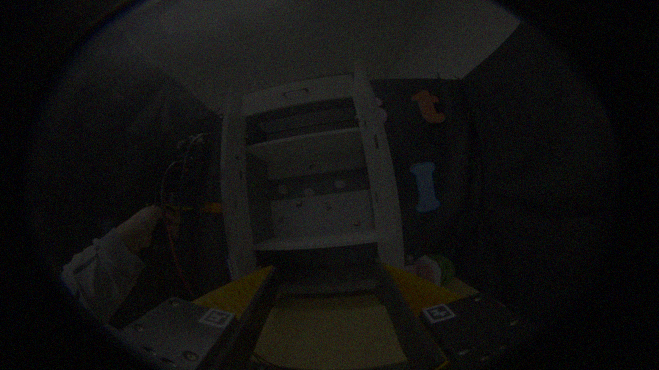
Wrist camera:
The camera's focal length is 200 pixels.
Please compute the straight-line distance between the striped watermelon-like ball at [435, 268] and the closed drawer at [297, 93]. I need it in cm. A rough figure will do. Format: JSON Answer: {"result_cm": 88}
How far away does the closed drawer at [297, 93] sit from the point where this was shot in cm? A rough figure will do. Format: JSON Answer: {"result_cm": 62}
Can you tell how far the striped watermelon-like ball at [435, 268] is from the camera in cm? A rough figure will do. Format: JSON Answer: {"result_cm": 57}
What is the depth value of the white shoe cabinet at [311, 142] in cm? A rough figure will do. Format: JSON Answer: {"result_cm": 64}
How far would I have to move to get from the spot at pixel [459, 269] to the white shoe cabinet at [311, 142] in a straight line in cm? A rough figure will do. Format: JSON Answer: {"result_cm": 100}
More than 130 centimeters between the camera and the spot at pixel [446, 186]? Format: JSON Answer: {"result": false}
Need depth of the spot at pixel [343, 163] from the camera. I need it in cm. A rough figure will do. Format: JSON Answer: {"result_cm": 79}
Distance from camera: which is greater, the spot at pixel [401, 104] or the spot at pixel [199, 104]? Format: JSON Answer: {"result": "spot at pixel [401, 104]"}
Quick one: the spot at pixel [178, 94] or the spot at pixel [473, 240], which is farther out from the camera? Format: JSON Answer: {"result": "spot at pixel [473, 240]"}
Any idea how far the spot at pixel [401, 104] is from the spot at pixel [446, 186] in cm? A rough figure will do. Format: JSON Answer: {"result_cm": 52}
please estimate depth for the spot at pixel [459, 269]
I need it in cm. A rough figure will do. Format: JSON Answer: {"result_cm": 75}
